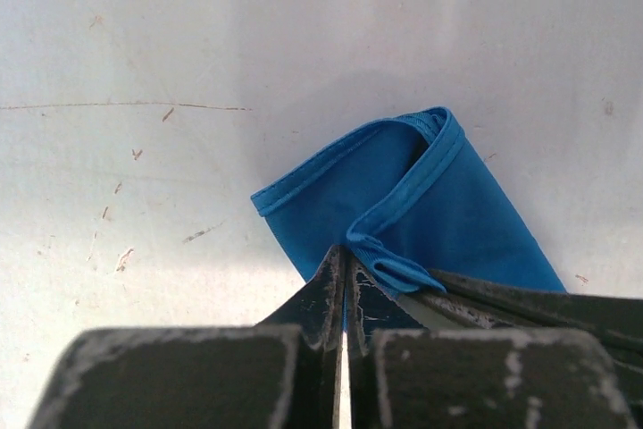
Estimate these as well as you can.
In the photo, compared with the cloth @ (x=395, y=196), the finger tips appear lower.
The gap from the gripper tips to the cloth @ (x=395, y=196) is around 3 cm.
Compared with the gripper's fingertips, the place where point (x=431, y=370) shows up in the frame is lower.
